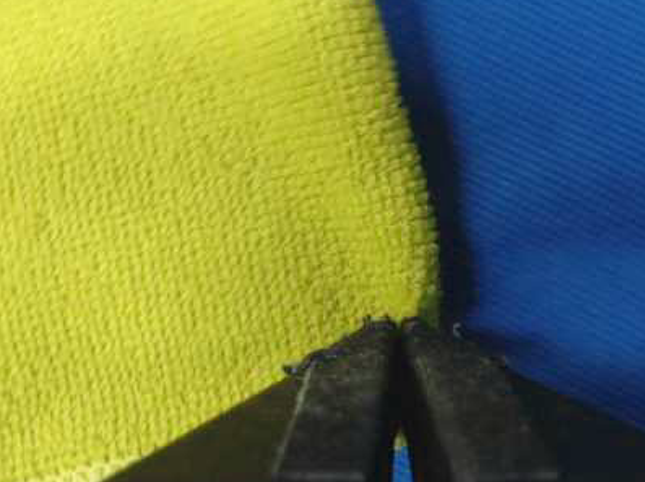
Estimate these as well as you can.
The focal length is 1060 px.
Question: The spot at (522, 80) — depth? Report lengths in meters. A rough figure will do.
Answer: about 0.16 m

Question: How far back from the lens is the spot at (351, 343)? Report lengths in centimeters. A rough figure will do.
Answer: about 14 cm

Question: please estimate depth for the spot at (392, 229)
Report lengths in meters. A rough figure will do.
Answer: about 0.16 m

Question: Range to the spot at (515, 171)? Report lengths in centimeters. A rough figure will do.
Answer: about 16 cm

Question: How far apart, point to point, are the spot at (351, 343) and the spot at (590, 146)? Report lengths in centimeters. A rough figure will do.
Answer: about 5 cm

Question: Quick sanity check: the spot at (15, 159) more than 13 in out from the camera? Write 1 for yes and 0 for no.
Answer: 0

